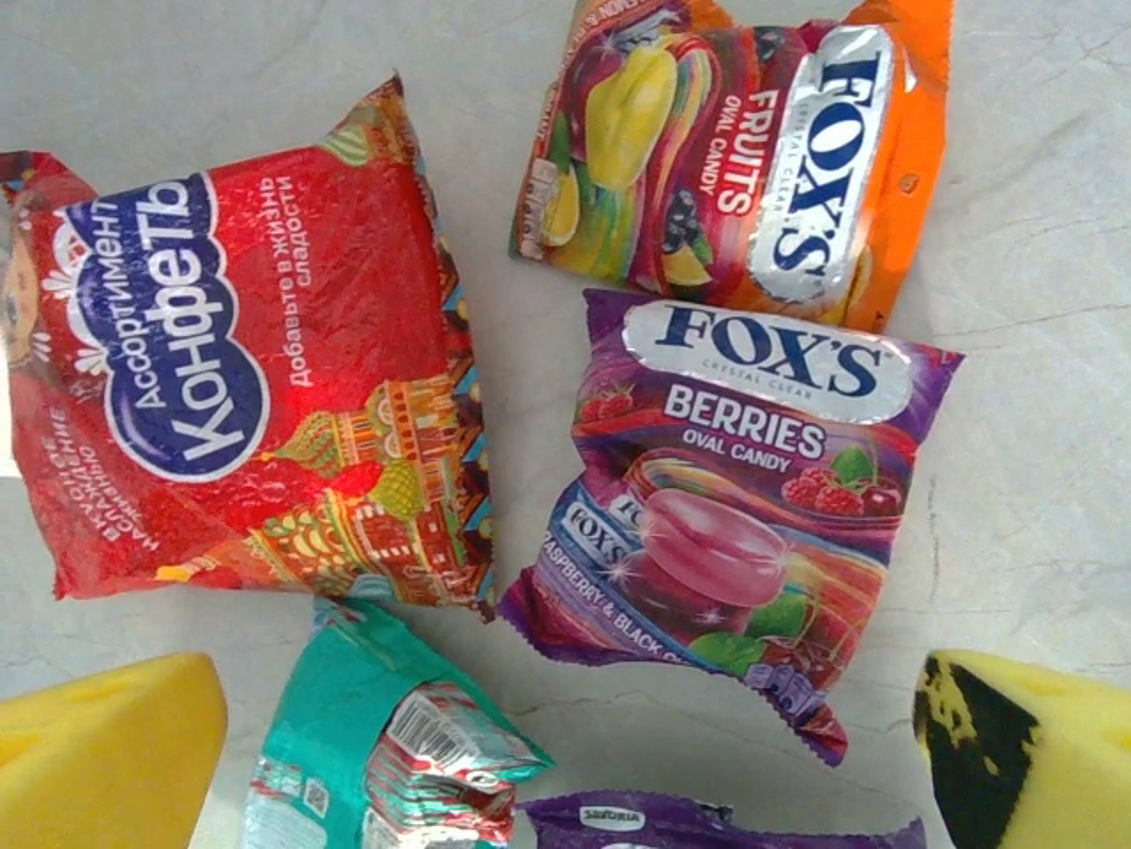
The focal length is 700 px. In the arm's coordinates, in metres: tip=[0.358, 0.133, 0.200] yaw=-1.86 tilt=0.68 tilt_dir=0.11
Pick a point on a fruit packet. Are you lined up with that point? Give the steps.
Fruit packet: pixel (720, 538)
Spot straight below the gripper: (695, 599)
Gap right in the image ≈ 0.008 m
Gap up in the image ≈ 0.020 m
Image right, in the arm's axes = (cos(yaw), sin(yaw)) = (cos(-1.86), sin(-1.86)) = (-0.285, -0.958)
Image up, in the arm's axes = (-sin(yaw), cos(yaw)) = (0.958, -0.285)
Move = gap right * image right + gap up * image up = 0.008 * (-0.285, -0.958) + 0.020 * (0.958, -0.285) = (0.017, -0.013) m
New position = tip + move = (0.358, 0.133) + (0.017, -0.013) = (0.375, 0.120) m
Distance to move = sqrt(0.017^2 + (-0.013)^2) = 0.021 m
Lined up (within 0.02 m)? 0.021 >= 0.02, so no
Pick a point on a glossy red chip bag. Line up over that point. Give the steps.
Glossy red chip bag: pixel (241, 363)
Spot straight below the gripper: (695, 599)
Gap right in the image ≈ -0.163 m
Gap up in the image ≈ 0.087 m
Image right, in the arm's axes = (cos(yaw), sin(yaw)) = (cos(-1.86), sin(-1.86)) = (-0.285, -0.958)
Image up, in the arm's axes = (-sin(yaw), cos(yaw)) = (0.958, -0.285)
Move = gap right * image right + gap up * image up = -0.163 * (-0.285, -0.958) + 0.087 * (0.958, -0.285) = (0.130, 0.131) m
New position = tip + move = (0.358, 0.133) + (0.130, 0.131) = (0.488, 0.264) m
Distance to move = sqrt(0.130^2 + 0.131^2) = 0.185 m
Already lined up (within 0.02 m)? 0.185 >= 0.02, so no
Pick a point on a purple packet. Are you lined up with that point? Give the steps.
Purple packet: pixel (603, 818)
Spot straight below the gripper: (695, 599)
Gap right in the image ≈ -0.041 m
Gap up in the image ≈ -0.081 m
Image right, in the arm's axes = (cos(yaw), sin(yaw)) = (cos(-1.86), sin(-1.86)) = (-0.285, -0.958)
Image up, in the arm's axes = (-sin(yaw), cos(yaw)) = (0.958, -0.285)
Move = gap right * image right + gap up * image up = -0.041 * (-0.285, -0.958) + (-0.081) * (0.958, -0.285) = (-0.066, 0.062) m
New position = tip + move = (0.358, 0.133) + (-0.066, 0.062) = (0.292, 0.195) m
Distance to move = sqrt((-0.066)^2 + 0.062^2) = 0.091 m
Lined up (within 0.02 m)? 0.091 >= 0.02, so no
